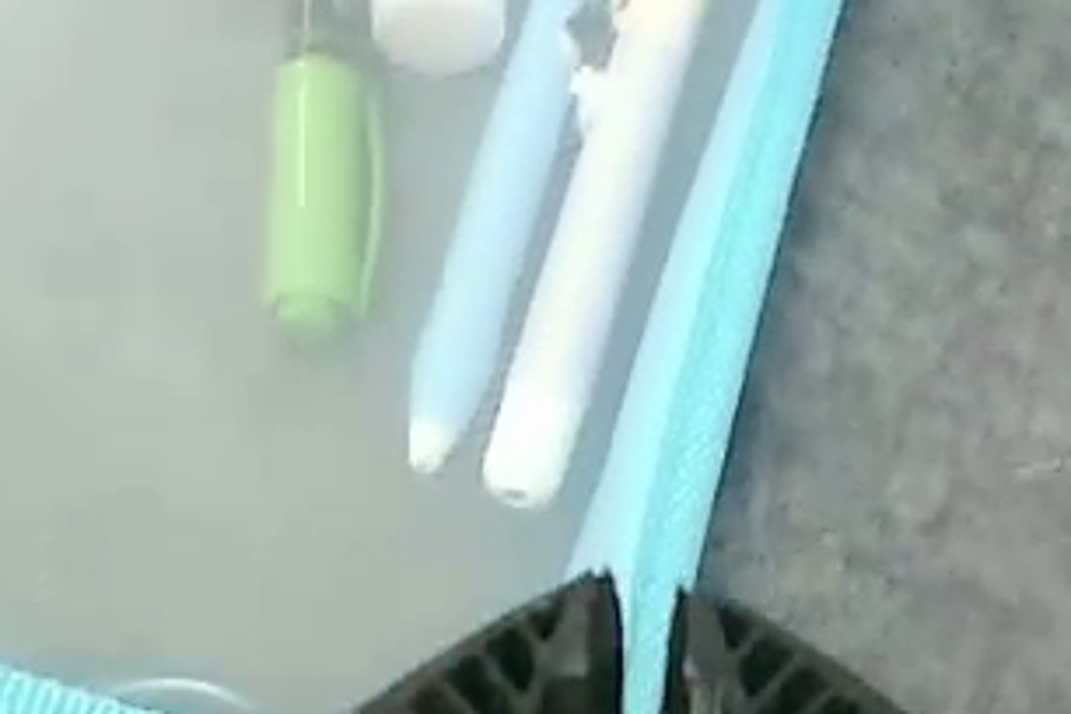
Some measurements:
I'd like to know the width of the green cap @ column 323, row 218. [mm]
15 millimetres

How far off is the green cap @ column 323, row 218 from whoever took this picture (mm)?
234 millimetres

